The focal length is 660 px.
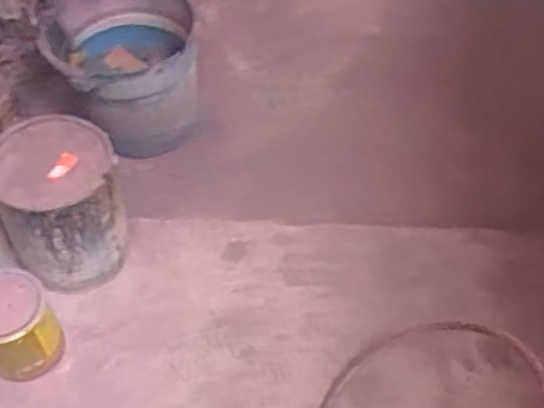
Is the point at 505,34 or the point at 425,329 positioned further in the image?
the point at 505,34

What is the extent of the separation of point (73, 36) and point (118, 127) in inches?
7.33

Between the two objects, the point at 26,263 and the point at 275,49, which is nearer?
the point at 26,263

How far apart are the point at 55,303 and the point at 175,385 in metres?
0.202

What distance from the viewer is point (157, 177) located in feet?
3.781

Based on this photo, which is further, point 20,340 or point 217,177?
point 217,177

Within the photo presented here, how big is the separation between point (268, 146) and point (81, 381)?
1.816 ft

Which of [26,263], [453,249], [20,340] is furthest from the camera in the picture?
[453,249]

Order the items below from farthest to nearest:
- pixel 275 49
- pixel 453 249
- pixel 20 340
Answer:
pixel 275 49 → pixel 453 249 → pixel 20 340

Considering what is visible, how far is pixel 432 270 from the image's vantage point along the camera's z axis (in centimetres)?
100.7

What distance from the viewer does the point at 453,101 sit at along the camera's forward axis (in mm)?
1405

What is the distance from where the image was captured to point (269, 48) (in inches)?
51.42

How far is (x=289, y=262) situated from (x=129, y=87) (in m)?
0.362

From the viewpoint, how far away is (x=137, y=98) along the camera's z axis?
1.054 m

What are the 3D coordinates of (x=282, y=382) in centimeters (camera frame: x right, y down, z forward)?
(1.5, 24.3, 88.9)

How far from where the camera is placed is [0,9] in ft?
3.841

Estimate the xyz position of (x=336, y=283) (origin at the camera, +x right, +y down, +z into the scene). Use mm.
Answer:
(97, 120, 987)

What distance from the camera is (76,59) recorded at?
1075 millimetres

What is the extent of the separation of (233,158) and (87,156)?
0.400 m

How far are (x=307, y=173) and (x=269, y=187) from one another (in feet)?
0.259

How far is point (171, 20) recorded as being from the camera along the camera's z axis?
1124mm

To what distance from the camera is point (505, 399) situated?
0.910 metres

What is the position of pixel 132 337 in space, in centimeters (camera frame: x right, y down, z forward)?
(-19.2, 18.4, 90.1)
